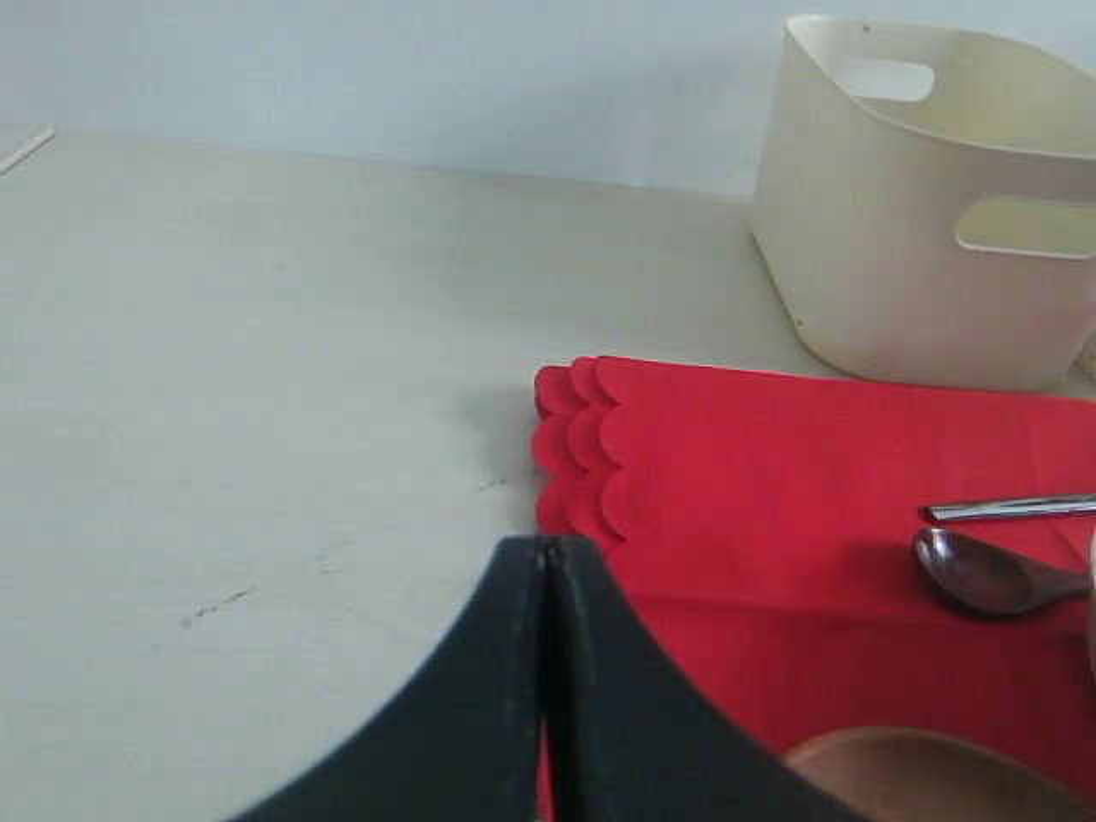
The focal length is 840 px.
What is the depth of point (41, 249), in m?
0.518
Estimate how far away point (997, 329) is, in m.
0.438
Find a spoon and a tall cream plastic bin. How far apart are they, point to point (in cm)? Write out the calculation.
Spoon: at (983, 577), depth ~ 34.6 cm
Tall cream plastic bin: at (927, 226), depth ~ 40.9 cm
Offset across the image ~ 15.4 cm
Depth offset = 40.9 - 34.6 = 6.3 cm
Straight-line distance = sqrt(offset across the image**2 + depth offset**2) = sqrt(15.4**2 + 6.3**2) = 16.6 cm
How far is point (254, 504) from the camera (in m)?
0.362
